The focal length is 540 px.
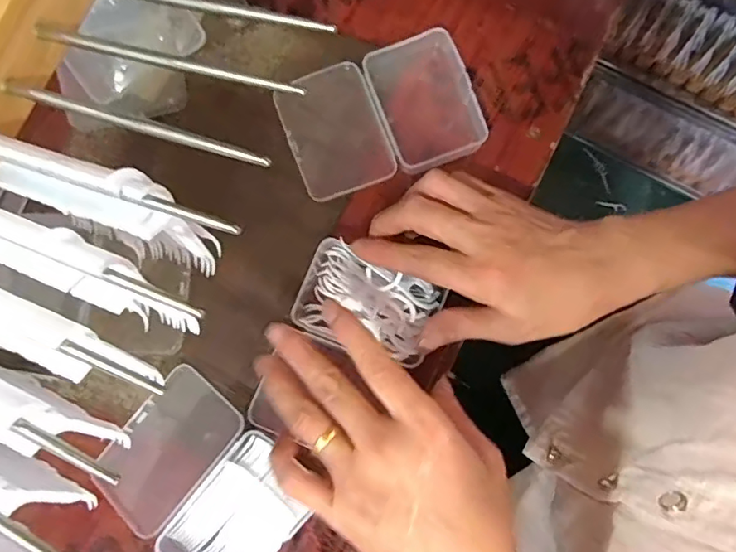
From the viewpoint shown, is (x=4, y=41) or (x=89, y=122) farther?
(x=89, y=122)

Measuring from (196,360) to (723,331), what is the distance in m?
0.37

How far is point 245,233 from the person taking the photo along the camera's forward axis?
356 mm

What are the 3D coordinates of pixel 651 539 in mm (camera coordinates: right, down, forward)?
(138, 128, 263)

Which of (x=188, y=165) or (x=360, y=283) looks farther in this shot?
(x=188, y=165)

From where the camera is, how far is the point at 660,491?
0.887 ft

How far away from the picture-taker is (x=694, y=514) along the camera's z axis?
9.70 inches

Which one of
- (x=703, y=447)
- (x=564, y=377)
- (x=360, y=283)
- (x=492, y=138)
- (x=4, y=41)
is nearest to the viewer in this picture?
(x=4, y=41)

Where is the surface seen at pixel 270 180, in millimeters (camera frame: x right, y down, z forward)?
(-65, -64, 362)

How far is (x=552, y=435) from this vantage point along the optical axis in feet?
1.27

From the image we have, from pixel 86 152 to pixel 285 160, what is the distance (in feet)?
0.46

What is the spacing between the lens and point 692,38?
0.79 m

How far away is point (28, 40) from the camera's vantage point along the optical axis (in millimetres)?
233

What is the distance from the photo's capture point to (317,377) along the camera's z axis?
286mm

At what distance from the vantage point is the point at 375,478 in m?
0.26

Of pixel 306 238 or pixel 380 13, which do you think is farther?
pixel 380 13

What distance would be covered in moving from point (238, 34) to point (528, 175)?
0.763 ft

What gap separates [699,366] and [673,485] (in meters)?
0.07

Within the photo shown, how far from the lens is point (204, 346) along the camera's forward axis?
33.9 cm

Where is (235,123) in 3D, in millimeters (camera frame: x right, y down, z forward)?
(-91, -105, 371)

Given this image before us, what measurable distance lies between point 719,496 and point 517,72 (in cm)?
28.8

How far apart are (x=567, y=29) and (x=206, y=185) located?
28.1cm

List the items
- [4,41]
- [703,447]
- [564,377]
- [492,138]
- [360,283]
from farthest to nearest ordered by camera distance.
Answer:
[564,377], [492,138], [360,283], [703,447], [4,41]
